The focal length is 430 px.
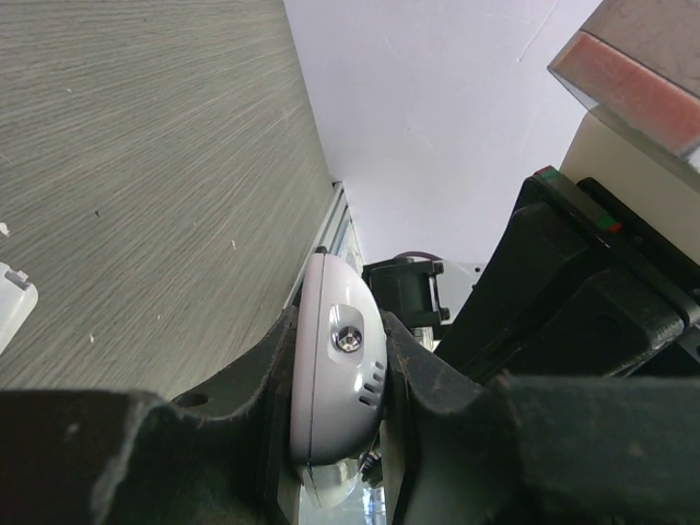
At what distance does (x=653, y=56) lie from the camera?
78mm

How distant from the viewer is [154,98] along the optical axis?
27.3 cm

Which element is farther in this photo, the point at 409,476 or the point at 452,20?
the point at 452,20

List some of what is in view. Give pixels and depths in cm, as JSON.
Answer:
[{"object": "slim white plastic remote control", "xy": [329, 404], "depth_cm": 7.6}, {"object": "grey desk", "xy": [131, 165], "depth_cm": 24.5}]

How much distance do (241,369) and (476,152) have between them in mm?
660

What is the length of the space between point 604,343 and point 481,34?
59.5 centimetres

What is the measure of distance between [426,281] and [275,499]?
1.199 feet

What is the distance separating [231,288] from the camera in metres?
0.34

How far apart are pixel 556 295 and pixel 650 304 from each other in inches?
0.97

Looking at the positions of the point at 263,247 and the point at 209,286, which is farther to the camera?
the point at 263,247

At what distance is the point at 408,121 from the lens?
0.66m

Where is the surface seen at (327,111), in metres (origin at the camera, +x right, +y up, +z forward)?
(-0.036, 0.236, 0.658)

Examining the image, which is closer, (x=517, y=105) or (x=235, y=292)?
(x=235, y=292)

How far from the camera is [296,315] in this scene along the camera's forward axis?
0.14 meters

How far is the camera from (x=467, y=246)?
77.6 cm

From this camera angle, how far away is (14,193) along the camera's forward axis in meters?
0.17

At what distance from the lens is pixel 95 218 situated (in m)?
0.21

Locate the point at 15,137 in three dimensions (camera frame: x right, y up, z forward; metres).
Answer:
(-0.141, 0.054, 0.179)
